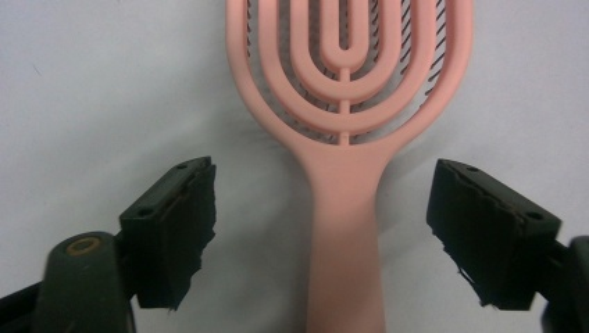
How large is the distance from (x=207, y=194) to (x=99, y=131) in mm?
70

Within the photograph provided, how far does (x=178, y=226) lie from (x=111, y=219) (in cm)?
6.9

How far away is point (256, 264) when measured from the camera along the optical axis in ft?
0.39

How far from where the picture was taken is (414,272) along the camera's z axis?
0.381 feet

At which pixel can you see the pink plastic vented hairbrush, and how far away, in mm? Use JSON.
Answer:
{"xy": [346, 139], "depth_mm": 96}

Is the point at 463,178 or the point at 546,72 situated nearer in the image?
the point at 463,178

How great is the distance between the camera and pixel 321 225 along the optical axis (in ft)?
0.32

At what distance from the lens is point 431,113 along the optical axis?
0.300ft

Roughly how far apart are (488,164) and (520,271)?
0.219 feet

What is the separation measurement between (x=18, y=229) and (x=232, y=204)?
89mm

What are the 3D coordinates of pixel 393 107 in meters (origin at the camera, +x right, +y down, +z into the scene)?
(0.031, -0.018, 0.093)

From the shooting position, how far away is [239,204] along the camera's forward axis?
121mm

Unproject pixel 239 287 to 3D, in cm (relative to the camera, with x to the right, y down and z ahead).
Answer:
(-2.2, 4.7, 11.8)

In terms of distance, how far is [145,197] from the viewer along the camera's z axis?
71mm

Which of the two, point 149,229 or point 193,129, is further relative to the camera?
point 193,129

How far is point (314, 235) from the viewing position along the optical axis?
9.7 centimetres

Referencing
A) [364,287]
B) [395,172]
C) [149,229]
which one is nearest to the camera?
[149,229]

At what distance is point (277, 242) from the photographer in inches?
4.68
